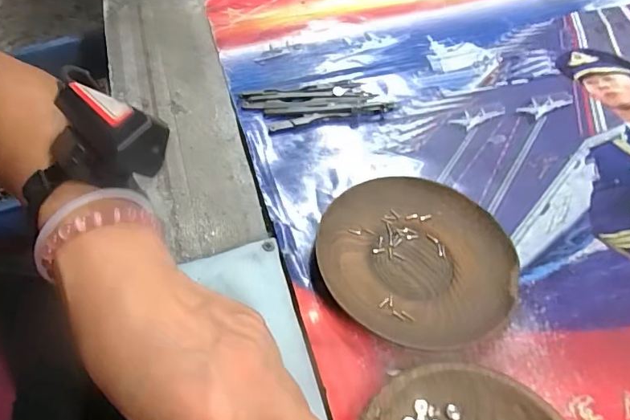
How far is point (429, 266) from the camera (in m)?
0.29
